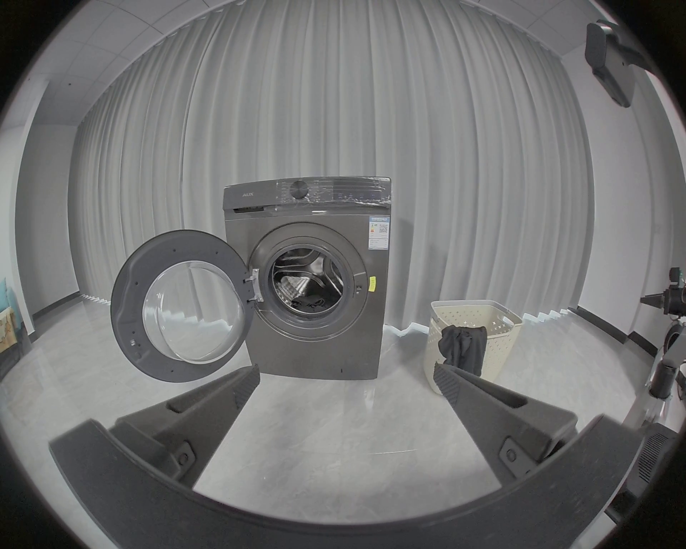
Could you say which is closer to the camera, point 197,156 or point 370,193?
point 370,193

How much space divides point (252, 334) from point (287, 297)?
0.795 ft

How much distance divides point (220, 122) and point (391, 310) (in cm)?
162.5

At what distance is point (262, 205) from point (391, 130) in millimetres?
861

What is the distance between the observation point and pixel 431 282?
1103 millimetres

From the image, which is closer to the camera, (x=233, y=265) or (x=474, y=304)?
(x=233, y=265)

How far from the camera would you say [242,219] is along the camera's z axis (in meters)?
0.596

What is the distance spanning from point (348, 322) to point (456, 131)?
118.9 cm

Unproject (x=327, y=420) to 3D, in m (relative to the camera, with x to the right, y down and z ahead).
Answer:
(-0.060, 0.560, 0.594)

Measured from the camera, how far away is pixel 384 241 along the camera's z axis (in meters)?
0.604

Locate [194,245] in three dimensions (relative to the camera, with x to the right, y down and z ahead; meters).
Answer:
(-0.413, -0.080, 0.429)

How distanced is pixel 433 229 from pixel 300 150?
2.928 feet

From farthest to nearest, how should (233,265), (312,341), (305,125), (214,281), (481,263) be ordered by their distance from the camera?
1. (481,263)
2. (305,125)
3. (312,341)
4. (233,265)
5. (214,281)

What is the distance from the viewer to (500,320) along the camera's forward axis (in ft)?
2.314

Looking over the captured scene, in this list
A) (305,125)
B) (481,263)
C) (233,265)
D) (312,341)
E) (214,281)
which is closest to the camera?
(214,281)

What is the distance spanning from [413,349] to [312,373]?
0.592 m

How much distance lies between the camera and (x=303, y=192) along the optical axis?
555 mm

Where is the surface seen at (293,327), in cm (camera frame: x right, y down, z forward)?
(-19.7, 21.6, 71.1)

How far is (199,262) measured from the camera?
1.465 ft

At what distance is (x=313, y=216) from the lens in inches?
23.13

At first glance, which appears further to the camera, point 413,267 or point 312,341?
point 413,267

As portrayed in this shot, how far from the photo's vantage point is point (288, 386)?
745mm

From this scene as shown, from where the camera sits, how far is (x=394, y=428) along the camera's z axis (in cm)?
54.8
